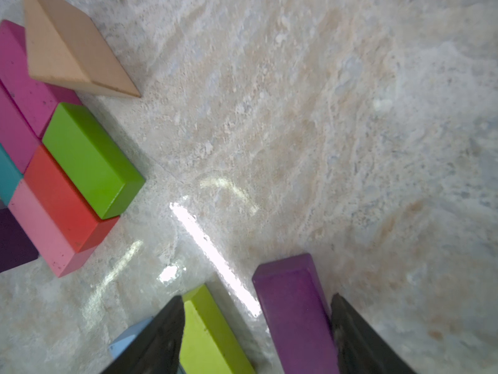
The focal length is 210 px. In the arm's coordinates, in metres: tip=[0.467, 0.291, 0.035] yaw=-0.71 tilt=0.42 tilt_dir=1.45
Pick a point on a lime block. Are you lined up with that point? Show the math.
Lime block: pixel (208, 330)
Going straight down, the gripper lands at: (263, 302)
Gap right in the image ≈ -0.031 m
Gap up in the image ≈ -0.022 m
Image right, in the arm's axes = (cos(yaw), sin(yaw)) = (cos(-0.71), sin(-0.71)) = (0.758, -0.652)
Image up, in the arm's axes = (-sin(yaw), cos(yaw)) = (0.652, 0.758)
Move = gap right × image right + gap up × image up = -0.031 × (0.758, -0.652) + (-0.022) × (0.652, 0.758) = (-0.038, 0.004) m
Target = tip + move = (0.467, 0.291) + (-0.038, 0.004) = (0.429, 0.295) m
Distance to move = √((-0.038)² + 0.004²) = 0.038 m
Lined up (within 0.02 m)? 0.038 ≥ 0.02, so no
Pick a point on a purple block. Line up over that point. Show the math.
Purple block: pixel (295, 318)
Going straight down, the gripper lands at: (263, 302)
Gap right in the image ≈ 0.015 m
Gap up in the image ≈ -0.005 m
Image right, in the arm's axes = (cos(yaw), sin(yaw)) = (cos(-0.71), sin(-0.71)) = (0.758, -0.652)
Image up, in the arm's axes = (-sin(yaw), cos(yaw)) = (0.652, 0.758)
Move = gap right × image right + gap up × image up = 0.015 × (0.758, -0.652) + (-0.005) × (0.652, 0.758) = (0.008, -0.014) m
Target = tip + move = (0.467, 0.291) + (0.008, -0.014) = (0.475, 0.277) m
Distance to move = √(0.008² + (-0.014)²) = 0.016 m
Lined up before the move (within 0.02 m)? 0.016 < 0.02, so yes
